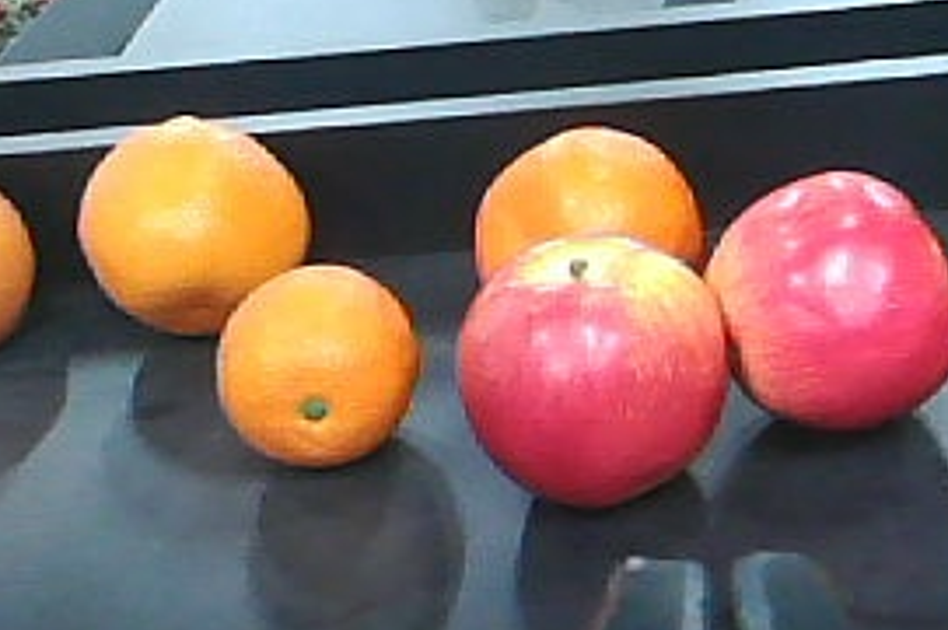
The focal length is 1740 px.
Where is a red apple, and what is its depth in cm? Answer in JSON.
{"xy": [592, 355], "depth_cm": 57.4}
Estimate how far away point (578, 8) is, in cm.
112.9
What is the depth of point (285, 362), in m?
0.622
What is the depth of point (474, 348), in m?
0.598
